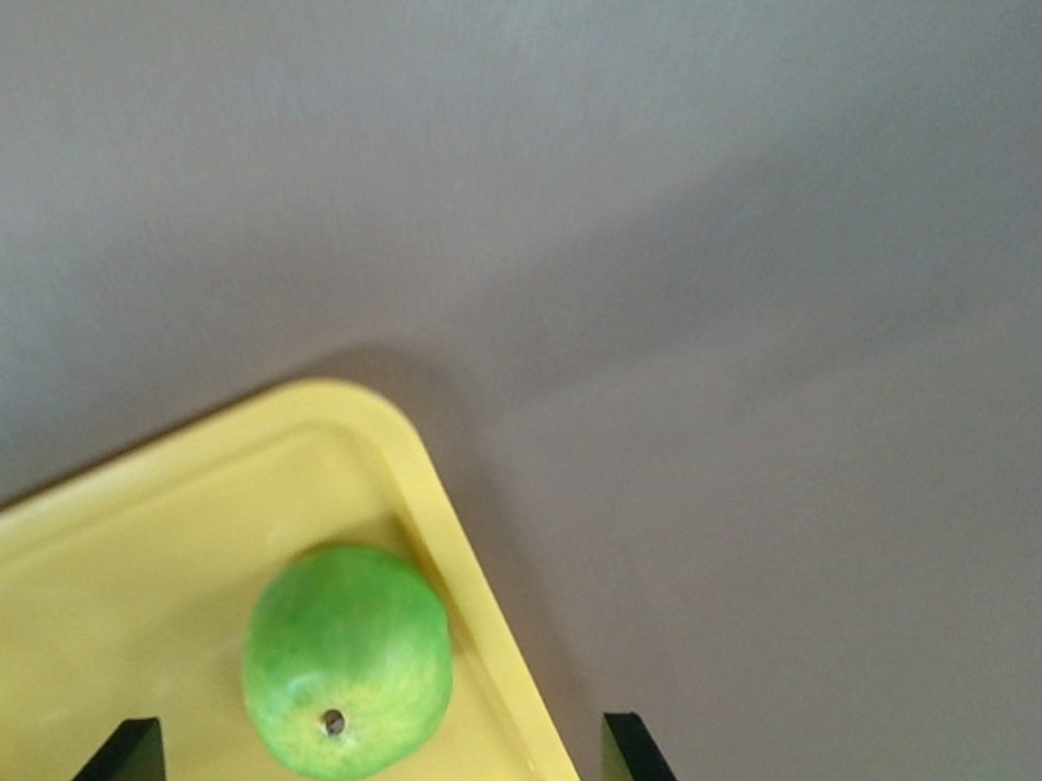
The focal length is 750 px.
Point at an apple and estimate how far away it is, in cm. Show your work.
Location: (348, 657)
Edges: (347, 545), (347, 778)
Apparent span = 778 - 545 = 233 px
True span ~ 8.3 cm
Distance from the camera = focal length * true span / apparent span = 750 * 8.3 / 233 = 26.7 cm
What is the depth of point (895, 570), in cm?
33.3
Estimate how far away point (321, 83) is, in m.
0.238
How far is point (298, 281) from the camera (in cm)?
26.2
